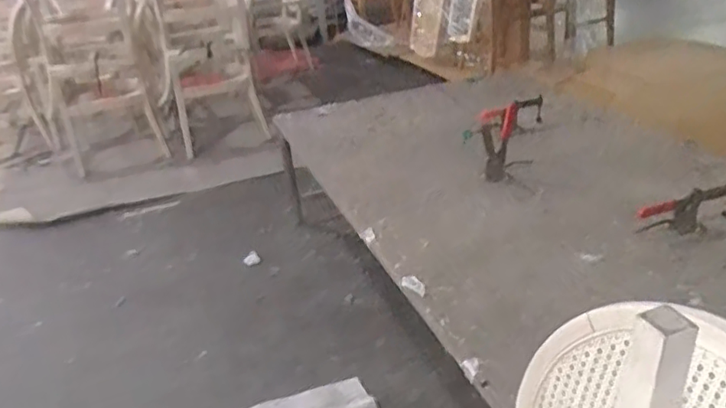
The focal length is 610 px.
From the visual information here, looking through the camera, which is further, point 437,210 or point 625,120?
point 625,120

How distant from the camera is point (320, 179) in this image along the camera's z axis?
1844mm

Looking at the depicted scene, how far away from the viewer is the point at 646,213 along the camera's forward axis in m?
1.496

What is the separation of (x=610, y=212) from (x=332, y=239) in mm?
1309

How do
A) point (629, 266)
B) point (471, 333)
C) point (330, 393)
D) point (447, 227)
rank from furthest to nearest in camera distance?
point (330, 393), point (447, 227), point (629, 266), point (471, 333)

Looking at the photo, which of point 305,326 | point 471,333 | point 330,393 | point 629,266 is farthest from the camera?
point 305,326

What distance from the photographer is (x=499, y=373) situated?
114.2cm

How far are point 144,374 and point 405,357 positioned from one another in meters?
0.900

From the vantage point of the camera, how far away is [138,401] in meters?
1.987

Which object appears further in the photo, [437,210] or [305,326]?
[305,326]

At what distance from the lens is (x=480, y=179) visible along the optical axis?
74.22 inches

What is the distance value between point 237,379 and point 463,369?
105.2 cm

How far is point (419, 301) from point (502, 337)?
9.20 inches

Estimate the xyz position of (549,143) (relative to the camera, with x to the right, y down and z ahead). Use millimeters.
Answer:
(648, -210, 2095)

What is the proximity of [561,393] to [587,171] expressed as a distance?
126.9 cm

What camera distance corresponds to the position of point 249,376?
2.007 m

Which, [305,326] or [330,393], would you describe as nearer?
[330,393]

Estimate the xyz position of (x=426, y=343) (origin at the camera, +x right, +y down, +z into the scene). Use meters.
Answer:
(0.211, 0.463, 2.018)

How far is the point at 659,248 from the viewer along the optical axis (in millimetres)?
1459

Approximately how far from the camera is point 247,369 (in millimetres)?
2025

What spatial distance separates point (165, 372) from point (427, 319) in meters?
1.172

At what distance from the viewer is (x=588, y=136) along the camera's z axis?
2.114 metres

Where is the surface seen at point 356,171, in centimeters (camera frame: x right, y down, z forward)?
(-2.1, -10.1, 185.8)
